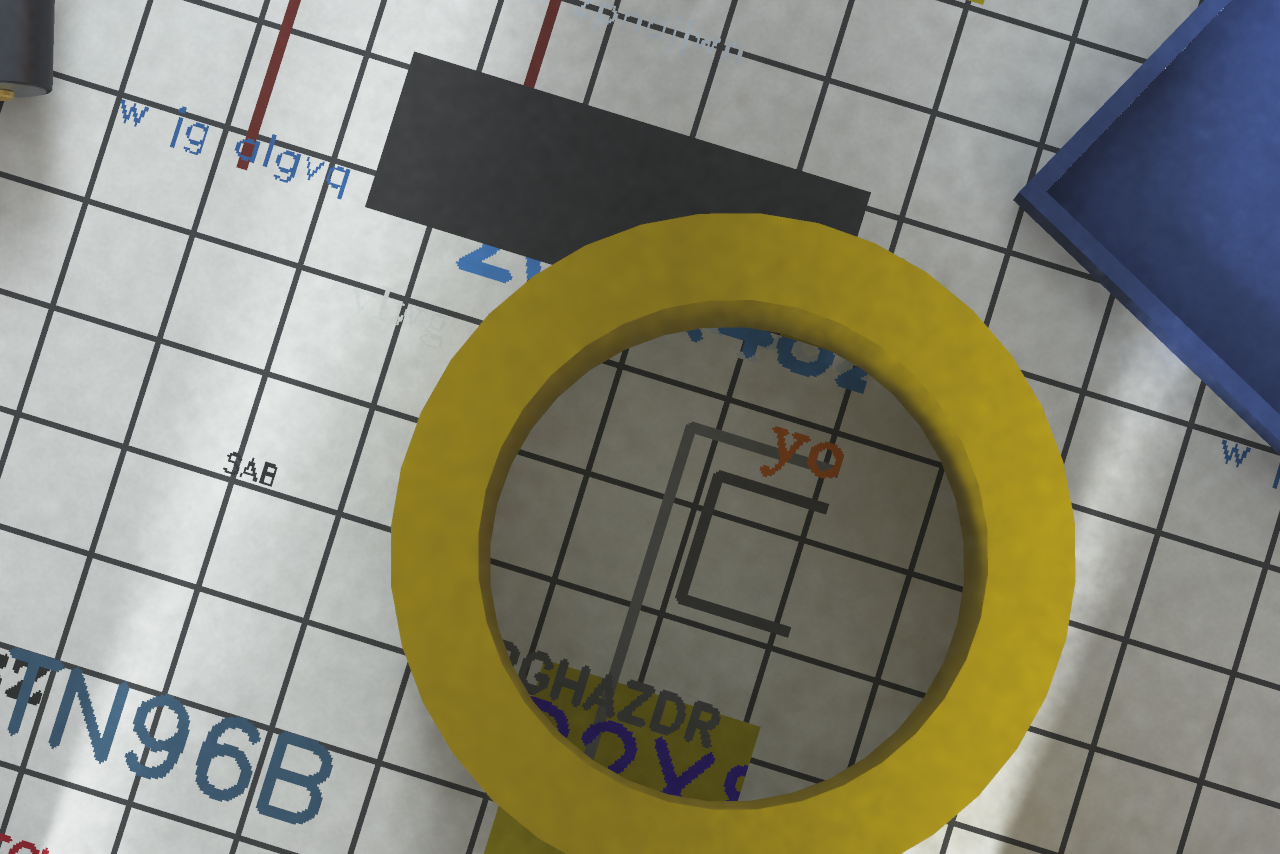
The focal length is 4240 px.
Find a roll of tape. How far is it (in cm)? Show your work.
Location: (814, 307)
Edges: (391, 533), (1074, 533)
Span in pixels = 1074 - 391 = 683 px
Real span ~ 10.2 cm
Distance = focal length * real span / span in pixels = 4240 * 10.2 / 683 = 63.3 cm
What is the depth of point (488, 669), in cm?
62.9
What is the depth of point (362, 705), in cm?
67.7
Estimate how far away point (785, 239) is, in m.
0.633
